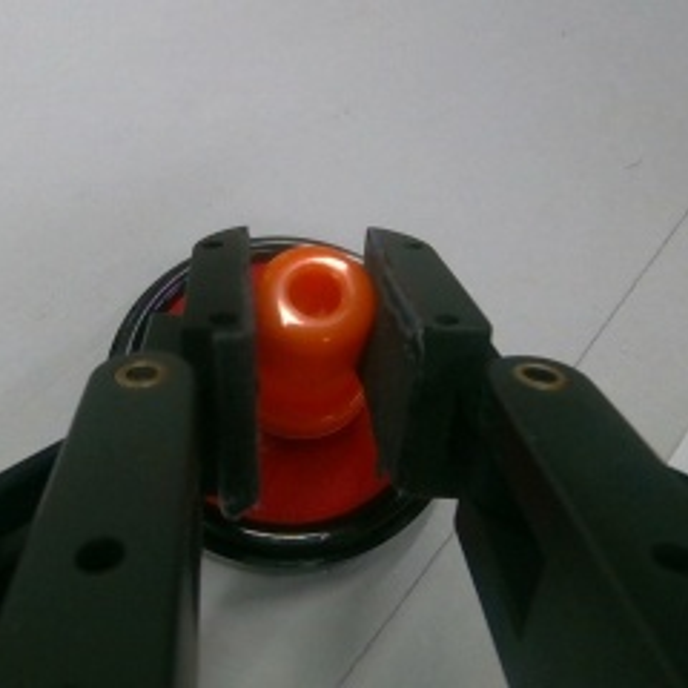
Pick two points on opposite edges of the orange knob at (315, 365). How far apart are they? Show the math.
Actual size ≈ 3.0 cm
Edges: (315, 247), (315, 437)
Apparent size = 437 − 247 = 190 px
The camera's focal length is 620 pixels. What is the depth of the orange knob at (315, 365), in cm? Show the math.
Distance = focal length × actual size ÷ apparent size = 620 × 3.0 ÷ 190 = 9.8 cm
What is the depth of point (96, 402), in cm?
6.6
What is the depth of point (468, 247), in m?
0.149
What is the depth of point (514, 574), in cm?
6.5
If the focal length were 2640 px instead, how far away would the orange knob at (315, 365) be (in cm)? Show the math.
Distance = focal length × actual size ÷ apparent size = 2640 × 3.0 ÷ 190 = 41.7 cm
